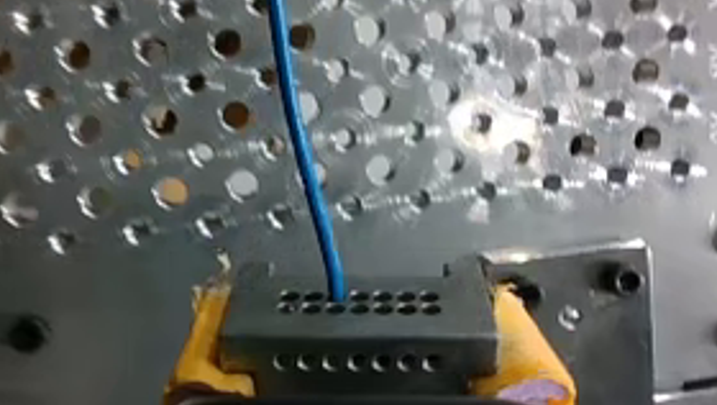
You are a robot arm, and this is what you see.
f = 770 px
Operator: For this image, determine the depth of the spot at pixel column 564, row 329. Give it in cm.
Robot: The camera is 23.1 cm from the spot at pixel column 564, row 329.
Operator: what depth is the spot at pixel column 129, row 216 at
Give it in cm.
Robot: 21.3 cm, roughly.
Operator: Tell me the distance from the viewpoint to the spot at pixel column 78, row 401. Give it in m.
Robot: 0.218 m from the camera.
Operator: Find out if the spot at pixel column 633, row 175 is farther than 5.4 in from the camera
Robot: Yes.
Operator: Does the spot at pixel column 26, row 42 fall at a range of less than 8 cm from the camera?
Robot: No.
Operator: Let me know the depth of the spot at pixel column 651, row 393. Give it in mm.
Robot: 237 mm.
